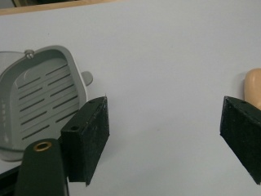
From the camera, how far is the slotted dish at pixel [30, 101]? In millimeters, please.
188 mm

How much further from the lens than the spot at [255, 121] is the spot at [67, 103]? In millimeters, please.
104 mm

What's the range from the camera to the spot at [130, 13]? In millimeters, please.
372 mm

What's farther from the viewpoint: the spot at [144, 178] or the spot at [90, 85]?
the spot at [90, 85]

